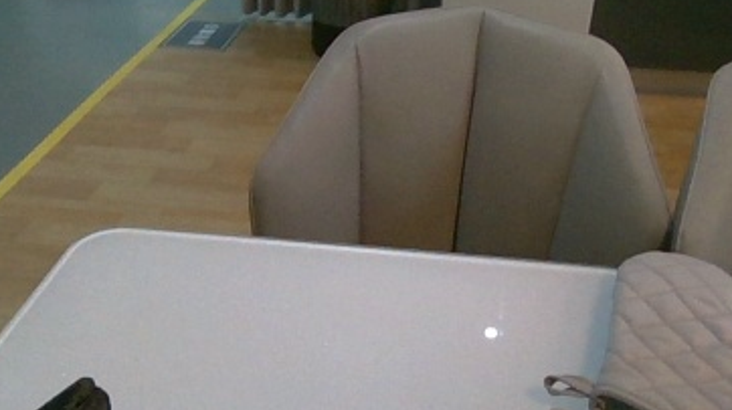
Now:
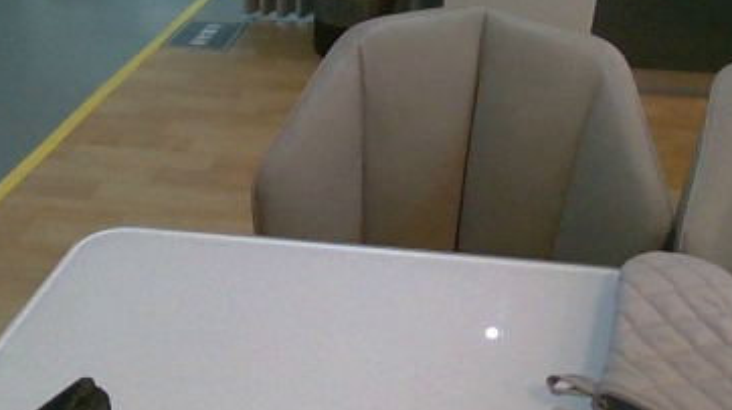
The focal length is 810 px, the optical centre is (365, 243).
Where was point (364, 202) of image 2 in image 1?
[362, 203]
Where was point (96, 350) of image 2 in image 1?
[94, 351]
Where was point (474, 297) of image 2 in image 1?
[471, 298]
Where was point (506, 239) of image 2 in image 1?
[504, 239]
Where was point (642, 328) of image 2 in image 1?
[639, 328]
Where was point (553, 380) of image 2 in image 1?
[550, 381]
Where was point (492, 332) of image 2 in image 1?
[491, 332]
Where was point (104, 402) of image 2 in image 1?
on the gripper
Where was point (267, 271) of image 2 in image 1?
[265, 272]
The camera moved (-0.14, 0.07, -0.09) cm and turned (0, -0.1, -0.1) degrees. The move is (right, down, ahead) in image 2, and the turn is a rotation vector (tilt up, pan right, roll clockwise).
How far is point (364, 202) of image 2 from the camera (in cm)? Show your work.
Match in image 1: (362, 203)
Lens distortion: small
Corrected for the turn = (362, 203) rotated by (0, 0.1, 0.1) degrees = (363, 203)
Disparity in x = 363 - 364 = -1 px, too small to triangulate
Depth by eye: about 94.0 cm
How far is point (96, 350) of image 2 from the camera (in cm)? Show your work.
Match in image 1: (94, 351)
Lens distortion: small
Corrected for the turn = (94, 351) rotated by (0, 0.1, 0.1) degrees = (95, 350)
Disparity in x = 95 - 96 = -1 px, too small to triangulate
Depth by eye: about 66.5 cm
